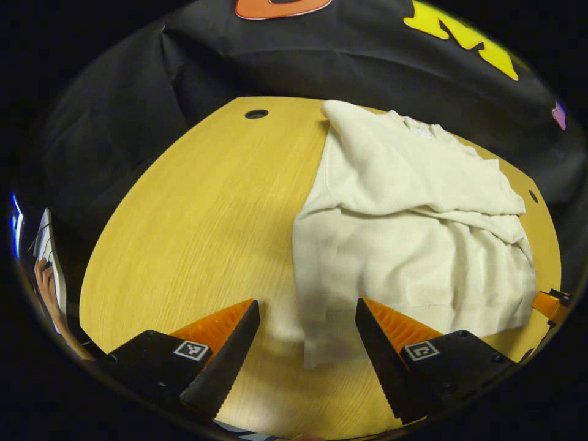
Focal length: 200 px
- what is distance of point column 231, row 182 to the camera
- It's roughly 9.3 in from the lens.
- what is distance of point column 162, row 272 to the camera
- It's roughly 6.9 in from the lens.
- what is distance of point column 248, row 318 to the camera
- It's roughly 4.3 in from the lens.
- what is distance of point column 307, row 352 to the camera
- It's roughly 5.1 in from the lens.
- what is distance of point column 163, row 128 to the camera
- It's roughly 22.4 in from the lens.
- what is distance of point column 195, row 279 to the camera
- It's roughly 6.7 in from the lens.
